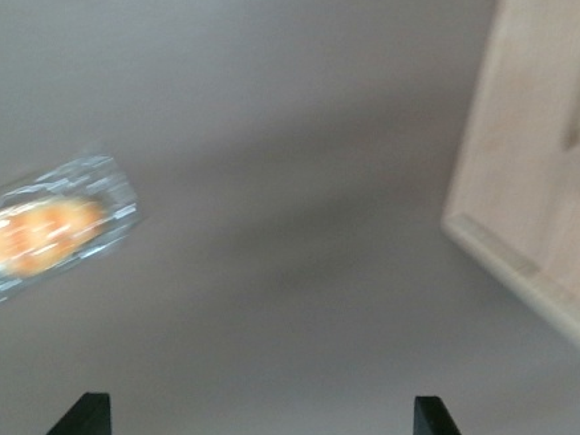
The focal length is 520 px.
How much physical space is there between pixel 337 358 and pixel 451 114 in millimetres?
274

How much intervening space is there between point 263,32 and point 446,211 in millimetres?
242

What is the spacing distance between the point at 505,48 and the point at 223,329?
0.367m

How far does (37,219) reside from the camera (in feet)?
1.473

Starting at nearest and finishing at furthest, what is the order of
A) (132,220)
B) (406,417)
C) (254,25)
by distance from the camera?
(254,25)
(132,220)
(406,417)

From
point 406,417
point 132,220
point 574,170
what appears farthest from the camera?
point 406,417

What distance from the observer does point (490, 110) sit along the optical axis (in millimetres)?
441

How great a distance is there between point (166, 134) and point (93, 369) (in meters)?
0.245

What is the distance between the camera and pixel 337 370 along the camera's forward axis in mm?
550

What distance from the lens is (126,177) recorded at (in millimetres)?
458

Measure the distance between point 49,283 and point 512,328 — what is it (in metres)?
0.480

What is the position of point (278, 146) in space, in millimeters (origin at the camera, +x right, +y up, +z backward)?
(-11, 65, -470)

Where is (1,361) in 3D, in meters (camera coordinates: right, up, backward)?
(-0.276, -0.138, -0.495)

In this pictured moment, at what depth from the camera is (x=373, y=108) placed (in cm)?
46.9

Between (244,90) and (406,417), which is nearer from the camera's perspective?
(244,90)

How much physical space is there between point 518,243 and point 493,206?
50 millimetres

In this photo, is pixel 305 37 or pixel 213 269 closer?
pixel 305 37

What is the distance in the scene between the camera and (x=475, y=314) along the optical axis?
55.3 cm

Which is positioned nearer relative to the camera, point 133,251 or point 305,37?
point 305,37

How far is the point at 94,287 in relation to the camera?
1.592 ft

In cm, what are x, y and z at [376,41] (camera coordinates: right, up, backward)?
(7.6, 15.5, -45.0)

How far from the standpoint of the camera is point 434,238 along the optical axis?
51.8 centimetres

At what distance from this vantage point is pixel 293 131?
0.467 meters
